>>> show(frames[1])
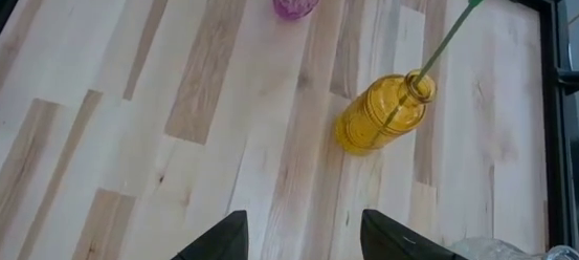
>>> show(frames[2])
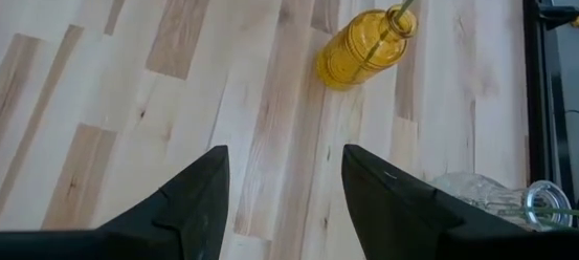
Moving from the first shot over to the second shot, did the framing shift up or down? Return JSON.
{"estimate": "down"}

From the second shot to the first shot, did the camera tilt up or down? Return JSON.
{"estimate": "up"}

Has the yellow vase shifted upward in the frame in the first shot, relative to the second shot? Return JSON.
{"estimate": "no"}

